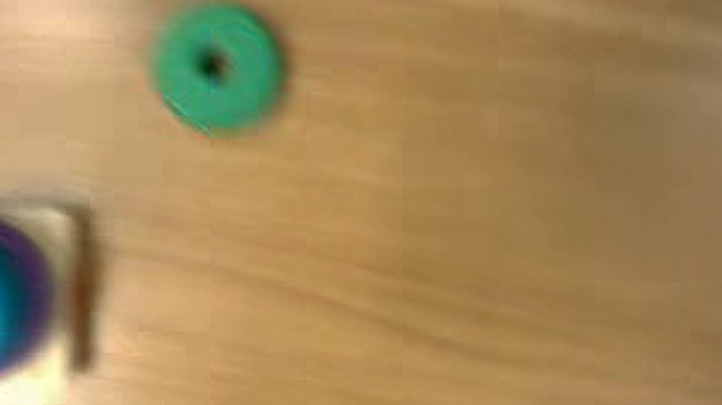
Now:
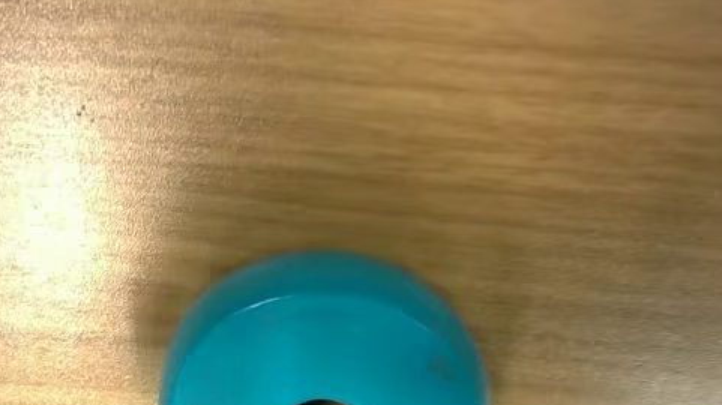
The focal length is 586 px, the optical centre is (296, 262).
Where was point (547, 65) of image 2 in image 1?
[436, 384]
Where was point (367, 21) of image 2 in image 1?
[378, 366]
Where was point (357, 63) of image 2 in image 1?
[374, 379]
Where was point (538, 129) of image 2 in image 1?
out of view
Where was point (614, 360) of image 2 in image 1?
out of view
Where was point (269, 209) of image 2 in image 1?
out of view
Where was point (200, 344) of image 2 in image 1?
out of view
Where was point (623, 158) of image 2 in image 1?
out of view
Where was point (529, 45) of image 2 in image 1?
[431, 378]
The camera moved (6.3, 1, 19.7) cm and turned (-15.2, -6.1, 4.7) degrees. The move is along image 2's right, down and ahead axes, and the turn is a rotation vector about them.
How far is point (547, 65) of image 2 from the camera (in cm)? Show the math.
In image 1: (436, 384)
Lens distortion: small
Corrected for the turn = (436, 384) rotated by (15.2, 6.1, -4.7) degrees = (505, 214)
Disparity in y = 214 - 65 = 149 px
Pixels from centre = 214 - 262 = -48 px
Depth = (focal length * move down - pixels from centre * move ahead) / disparity = (586 * 1 - (-48) * 19.7) / 149 = (586 - (-945.6)) / 149 = 1531.6 / 149 = 10.3 cm
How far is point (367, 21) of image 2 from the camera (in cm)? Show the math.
In image 1: (378, 366)
Lens distortion: small
Corrected for the turn = (378, 366) rotated by (15.2, 6.1, -4.7) degrees = (444, 200)
Disparity in y = 200 - 21 = 179 px
Pixels from centre = 200 - 262 = -62 px
Depth = (focal length * move down - pixels from centre * move ahead) / disparity = (586 * 1 - (-62) * 19.7) / 179 = (586 - (-1221.4)) / 179 = 1807.4 / 179 = 10.1 cm
